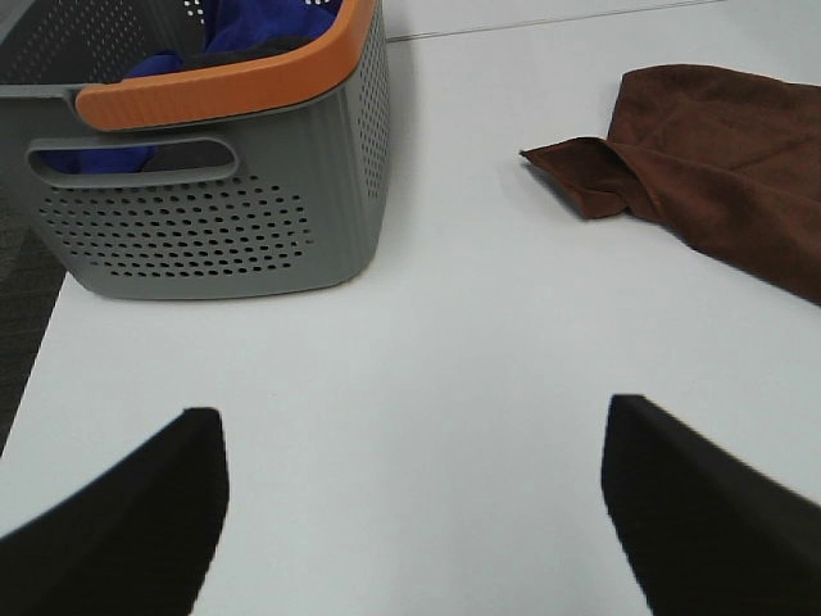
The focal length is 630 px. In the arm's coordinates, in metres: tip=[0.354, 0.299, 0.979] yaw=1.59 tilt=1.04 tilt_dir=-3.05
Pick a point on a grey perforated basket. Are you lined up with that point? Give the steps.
Grey perforated basket: pixel (277, 218)
Going straight down, the gripper lands: below the image
Offset right in the image ≈ -0.101 m
Offset up in the image ≈ 0.237 m
Image right, in the arm's axes = (cos(yaw), sin(yaw)) = (cos(1.59), sin(1.59)) = (-0.019, 1.000)
Image up, in the arm's axes = (-sin(yaw), cos(yaw)) = (-1.000, -0.019)
Move = offset right × image right + offset up × image up = -0.101 × (-0.019, 1.000) + 0.237 × (-1.000, -0.019) = (-0.235, -0.106) m
Goal = tip + move = (0.354, 0.299) + (-0.235, -0.106) = (0.119, 0.193) m
Length of the move = √((-0.235)² + (-0.106)²) = 0.258 m
Lined up (within 0.02 m)? 0.258 ≥ 0.02, so no
